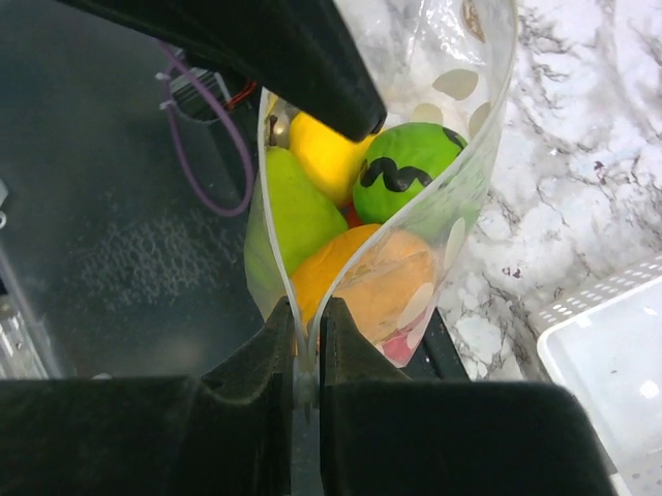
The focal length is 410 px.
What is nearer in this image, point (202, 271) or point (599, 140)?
point (599, 140)

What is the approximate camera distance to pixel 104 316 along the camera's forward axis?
0.548 m

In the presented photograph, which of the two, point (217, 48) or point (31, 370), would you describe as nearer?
point (217, 48)

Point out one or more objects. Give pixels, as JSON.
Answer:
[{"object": "zipper", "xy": [486, 134]}]

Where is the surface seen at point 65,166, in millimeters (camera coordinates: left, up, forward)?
(360, 113, 537)

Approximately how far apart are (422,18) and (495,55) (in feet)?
0.302

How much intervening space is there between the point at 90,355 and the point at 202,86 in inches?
15.62

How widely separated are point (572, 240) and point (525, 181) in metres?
0.079

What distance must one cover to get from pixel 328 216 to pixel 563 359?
1.130ft

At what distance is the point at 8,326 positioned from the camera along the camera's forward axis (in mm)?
588

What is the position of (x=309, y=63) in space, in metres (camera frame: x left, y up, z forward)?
(0.004, 0.028, 0.060)

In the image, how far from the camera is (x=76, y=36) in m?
0.514

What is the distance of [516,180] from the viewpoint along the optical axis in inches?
16.88

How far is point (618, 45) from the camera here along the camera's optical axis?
398 millimetres

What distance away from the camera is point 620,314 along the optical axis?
1.373 feet

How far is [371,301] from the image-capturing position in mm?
182

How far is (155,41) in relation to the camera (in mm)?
490

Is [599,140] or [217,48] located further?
[599,140]
